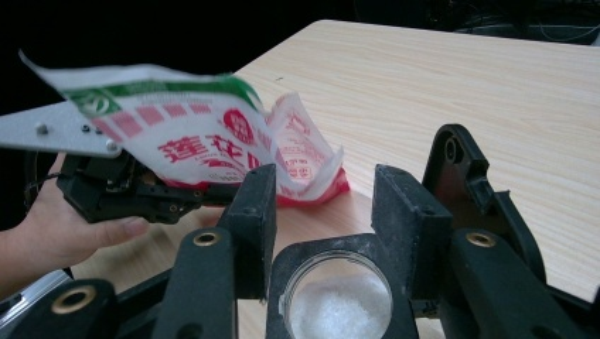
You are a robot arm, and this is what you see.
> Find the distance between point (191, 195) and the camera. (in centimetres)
roughly 23.6 cm
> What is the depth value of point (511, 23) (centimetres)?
roughly 145.2 cm
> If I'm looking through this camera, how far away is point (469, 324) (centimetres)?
roughly 6.5 cm
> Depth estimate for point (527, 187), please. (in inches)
roughly 10.5 in
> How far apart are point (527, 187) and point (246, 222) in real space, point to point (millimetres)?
roughly 285 mm
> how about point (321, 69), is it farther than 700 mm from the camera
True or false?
false
